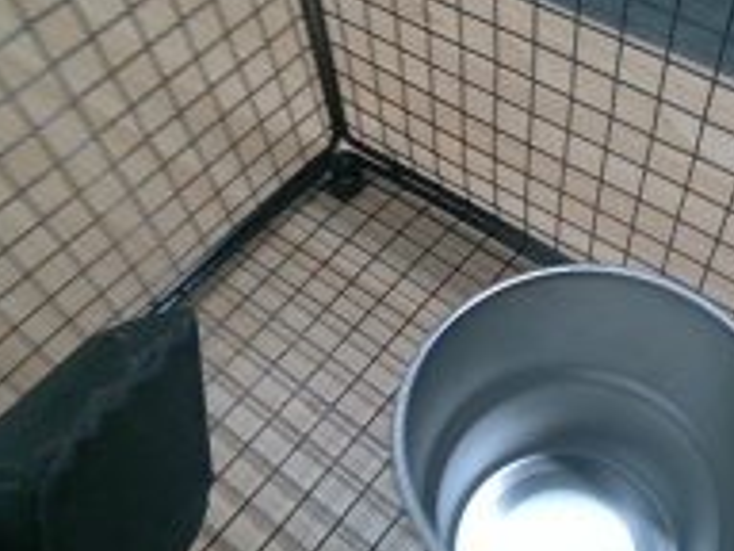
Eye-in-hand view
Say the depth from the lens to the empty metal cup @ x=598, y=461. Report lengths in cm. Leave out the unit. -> 23.0
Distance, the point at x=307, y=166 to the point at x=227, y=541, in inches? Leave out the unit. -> 5.6
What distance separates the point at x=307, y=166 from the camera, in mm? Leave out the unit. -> 322
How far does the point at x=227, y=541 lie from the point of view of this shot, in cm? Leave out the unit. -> 24.6
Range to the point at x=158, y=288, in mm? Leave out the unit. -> 306
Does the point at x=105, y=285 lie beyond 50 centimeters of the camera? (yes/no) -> no
